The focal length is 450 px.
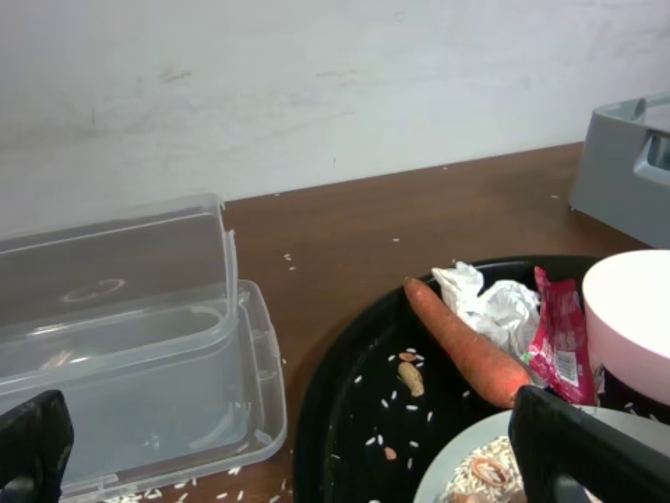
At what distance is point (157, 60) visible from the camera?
51.9 centimetres

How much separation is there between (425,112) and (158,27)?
1.154 ft

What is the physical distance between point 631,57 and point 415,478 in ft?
2.166

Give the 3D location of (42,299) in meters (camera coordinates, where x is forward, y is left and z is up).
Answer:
(0.380, 0.260, -0.043)

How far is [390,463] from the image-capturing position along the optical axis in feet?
0.871

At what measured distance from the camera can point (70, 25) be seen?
483 mm

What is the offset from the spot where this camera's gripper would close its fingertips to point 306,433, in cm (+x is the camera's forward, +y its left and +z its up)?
(18.2, 0.8, -7.8)

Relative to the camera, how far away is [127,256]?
37.9 cm

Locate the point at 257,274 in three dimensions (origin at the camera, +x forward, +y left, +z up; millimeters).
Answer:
(455, 79, -23)

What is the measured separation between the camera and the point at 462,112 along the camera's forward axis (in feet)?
2.082

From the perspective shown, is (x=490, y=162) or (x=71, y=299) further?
(x=490, y=162)

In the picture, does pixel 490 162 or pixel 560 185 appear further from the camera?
pixel 490 162

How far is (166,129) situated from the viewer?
21.92 inches

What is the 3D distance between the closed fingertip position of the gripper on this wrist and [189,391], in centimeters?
17.0

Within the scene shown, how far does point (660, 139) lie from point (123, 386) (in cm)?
46.8

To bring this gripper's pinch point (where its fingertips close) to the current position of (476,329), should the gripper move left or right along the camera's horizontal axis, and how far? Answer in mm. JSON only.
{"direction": "right", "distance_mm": 109}

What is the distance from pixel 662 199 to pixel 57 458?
1.612 ft

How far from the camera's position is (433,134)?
64.1cm

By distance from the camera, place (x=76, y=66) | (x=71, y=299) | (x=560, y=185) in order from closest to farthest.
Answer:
1. (x=71, y=299)
2. (x=76, y=66)
3. (x=560, y=185)

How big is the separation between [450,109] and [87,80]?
46.3 centimetres

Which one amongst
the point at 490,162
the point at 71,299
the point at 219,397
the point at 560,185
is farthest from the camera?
the point at 490,162

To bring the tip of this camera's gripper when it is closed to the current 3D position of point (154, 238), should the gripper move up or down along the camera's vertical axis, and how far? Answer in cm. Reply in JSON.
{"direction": "up", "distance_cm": 4.5}

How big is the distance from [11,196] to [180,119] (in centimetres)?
24.4

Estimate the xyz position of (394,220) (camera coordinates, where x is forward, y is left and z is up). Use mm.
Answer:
(534, -67, 36)

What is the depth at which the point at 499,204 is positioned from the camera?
1.786 feet

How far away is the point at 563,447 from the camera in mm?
81
